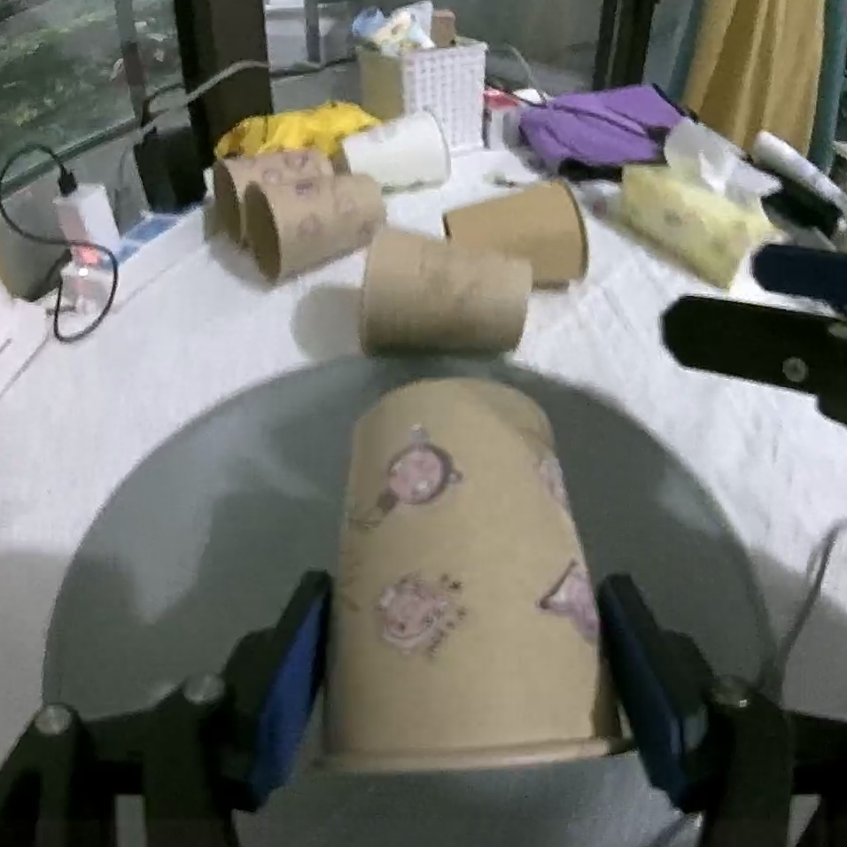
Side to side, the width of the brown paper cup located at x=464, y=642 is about 5 cm.
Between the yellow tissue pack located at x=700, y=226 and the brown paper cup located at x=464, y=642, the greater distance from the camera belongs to the yellow tissue pack.
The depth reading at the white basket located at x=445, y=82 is 42 cm.
